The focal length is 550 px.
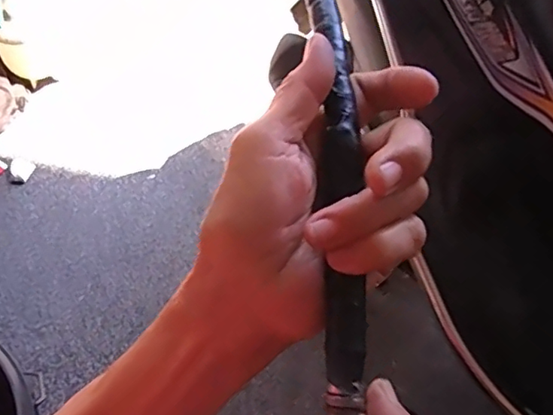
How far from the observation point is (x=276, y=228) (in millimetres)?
219

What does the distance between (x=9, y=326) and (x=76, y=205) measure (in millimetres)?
262

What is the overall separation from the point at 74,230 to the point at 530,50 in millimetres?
828

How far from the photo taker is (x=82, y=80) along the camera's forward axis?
130.6cm

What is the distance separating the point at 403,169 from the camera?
8.47 inches

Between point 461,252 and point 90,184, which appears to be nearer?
point 461,252

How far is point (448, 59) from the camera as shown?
653 millimetres

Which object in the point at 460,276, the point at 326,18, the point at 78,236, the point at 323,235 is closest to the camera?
the point at 323,235

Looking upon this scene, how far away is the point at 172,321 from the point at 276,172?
8.4 centimetres

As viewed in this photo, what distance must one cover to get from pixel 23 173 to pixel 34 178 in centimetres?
3.4

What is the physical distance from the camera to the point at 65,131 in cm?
133.7

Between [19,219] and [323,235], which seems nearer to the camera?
[323,235]

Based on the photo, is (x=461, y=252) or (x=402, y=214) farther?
(x=461, y=252)

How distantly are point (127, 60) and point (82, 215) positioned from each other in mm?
664

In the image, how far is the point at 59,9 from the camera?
132.1 centimetres

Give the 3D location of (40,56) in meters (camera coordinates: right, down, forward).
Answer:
(-0.524, -0.334, 1.189)

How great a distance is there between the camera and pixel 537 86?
1.615 ft

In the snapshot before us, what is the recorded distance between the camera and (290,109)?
0.229 metres

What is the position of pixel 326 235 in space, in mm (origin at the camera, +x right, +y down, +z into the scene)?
(19, 11, 217)

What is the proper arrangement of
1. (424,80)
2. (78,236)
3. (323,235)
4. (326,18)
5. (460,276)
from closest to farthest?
(323,235), (424,80), (326,18), (460,276), (78,236)

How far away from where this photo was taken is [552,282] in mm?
546

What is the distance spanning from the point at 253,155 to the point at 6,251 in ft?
3.031

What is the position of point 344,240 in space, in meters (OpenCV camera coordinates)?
(0.026, 0.013, 0.218)
